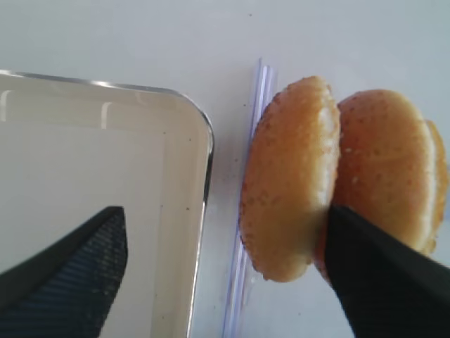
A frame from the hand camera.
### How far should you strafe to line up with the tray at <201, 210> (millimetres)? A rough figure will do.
15 millimetres to the left

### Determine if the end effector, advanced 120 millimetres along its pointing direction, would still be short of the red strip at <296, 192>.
red strip not visible

